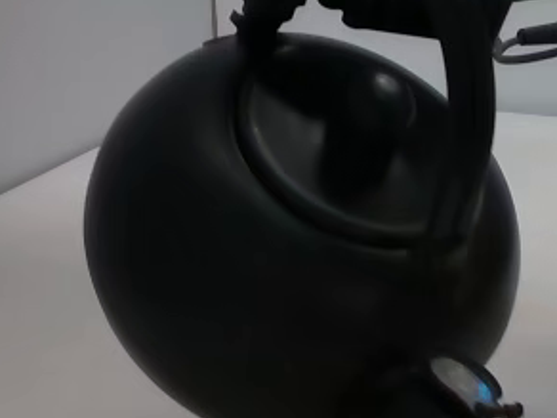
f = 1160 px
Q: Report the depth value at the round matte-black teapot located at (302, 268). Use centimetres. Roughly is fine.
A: 28
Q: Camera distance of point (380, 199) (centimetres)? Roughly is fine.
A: 29
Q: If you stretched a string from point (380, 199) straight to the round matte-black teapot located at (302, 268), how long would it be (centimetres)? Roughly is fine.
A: 3
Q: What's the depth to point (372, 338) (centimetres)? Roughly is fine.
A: 28
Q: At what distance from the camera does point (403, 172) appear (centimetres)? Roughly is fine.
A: 29
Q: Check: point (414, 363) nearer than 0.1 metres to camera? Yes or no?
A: no
